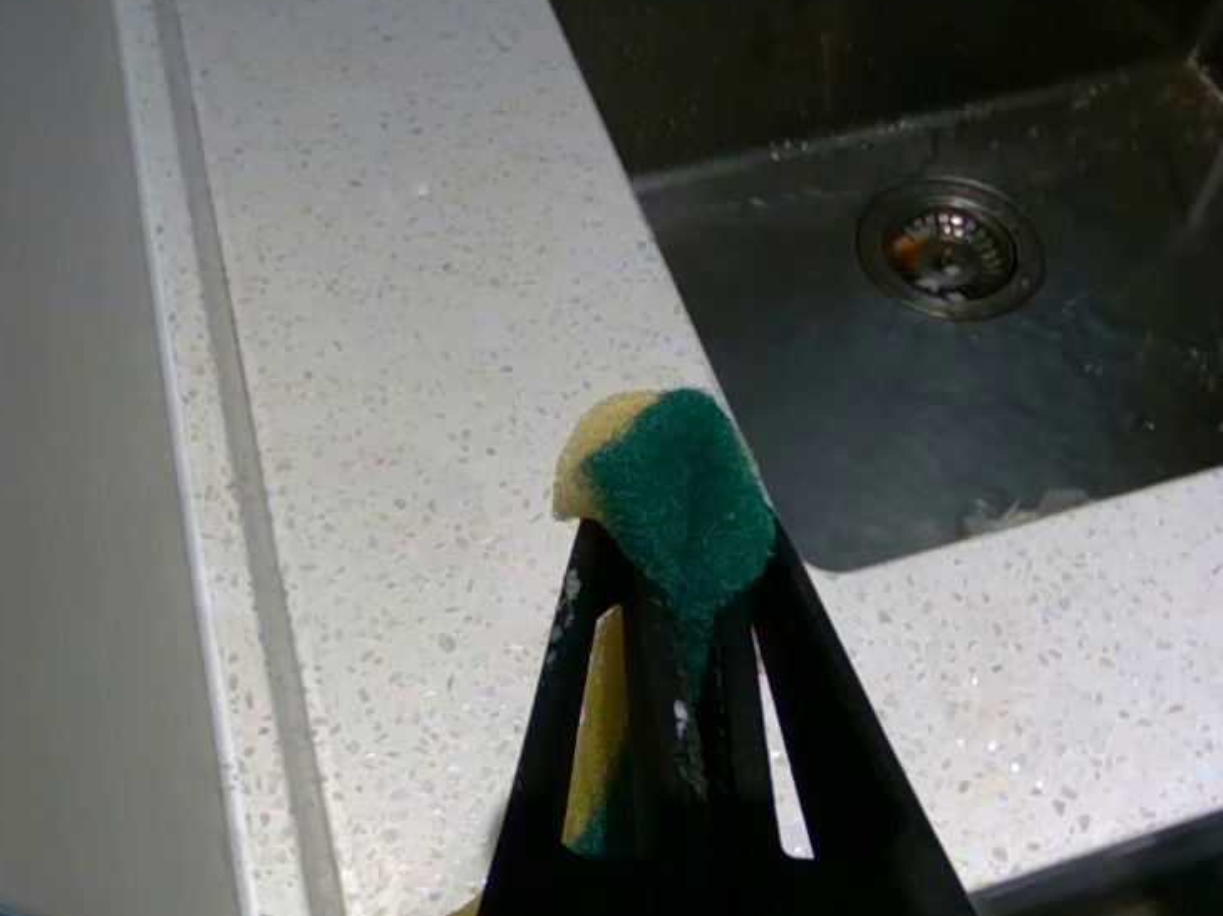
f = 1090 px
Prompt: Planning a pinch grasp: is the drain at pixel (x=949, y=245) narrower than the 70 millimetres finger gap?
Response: No.

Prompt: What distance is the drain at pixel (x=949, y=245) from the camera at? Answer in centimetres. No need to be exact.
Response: That's 71 centimetres.

